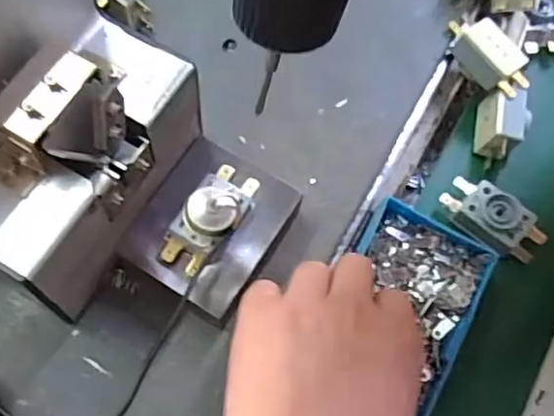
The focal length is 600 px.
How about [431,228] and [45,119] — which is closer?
[45,119]

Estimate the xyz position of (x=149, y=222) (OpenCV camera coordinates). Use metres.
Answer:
(-0.066, 0.007, 0.304)

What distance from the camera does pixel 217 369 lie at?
301 mm

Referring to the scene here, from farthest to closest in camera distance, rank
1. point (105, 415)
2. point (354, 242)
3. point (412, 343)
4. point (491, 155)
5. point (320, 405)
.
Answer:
point (491, 155)
point (354, 242)
point (105, 415)
point (412, 343)
point (320, 405)

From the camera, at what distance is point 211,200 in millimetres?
290

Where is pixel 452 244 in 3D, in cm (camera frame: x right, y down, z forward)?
(9.8, 2.1, 35.5)

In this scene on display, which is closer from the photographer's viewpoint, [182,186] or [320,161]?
[182,186]

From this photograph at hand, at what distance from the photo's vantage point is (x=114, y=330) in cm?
30.6

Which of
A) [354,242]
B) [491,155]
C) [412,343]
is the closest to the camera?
[412,343]

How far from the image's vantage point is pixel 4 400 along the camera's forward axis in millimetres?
289

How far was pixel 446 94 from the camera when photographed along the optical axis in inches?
16.13

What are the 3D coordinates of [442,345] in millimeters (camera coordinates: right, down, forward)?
(87, 74, 331)

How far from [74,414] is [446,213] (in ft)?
0.797

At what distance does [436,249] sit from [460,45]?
134mm

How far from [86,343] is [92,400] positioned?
2.9cm

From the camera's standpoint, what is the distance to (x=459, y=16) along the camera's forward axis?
408 millimetres

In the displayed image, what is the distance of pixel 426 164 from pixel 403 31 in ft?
0.285

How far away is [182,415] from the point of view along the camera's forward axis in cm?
29.0

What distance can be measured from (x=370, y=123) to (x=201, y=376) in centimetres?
17.5

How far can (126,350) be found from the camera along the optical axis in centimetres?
30.2

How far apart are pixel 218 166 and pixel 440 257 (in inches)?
5.38

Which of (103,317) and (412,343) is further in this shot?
(103,317)

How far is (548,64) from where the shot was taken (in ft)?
1.423
